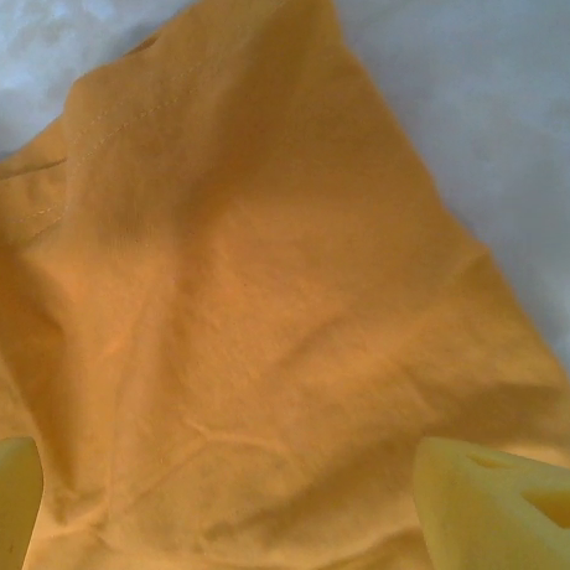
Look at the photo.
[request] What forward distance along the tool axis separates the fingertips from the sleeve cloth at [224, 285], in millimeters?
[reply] 59
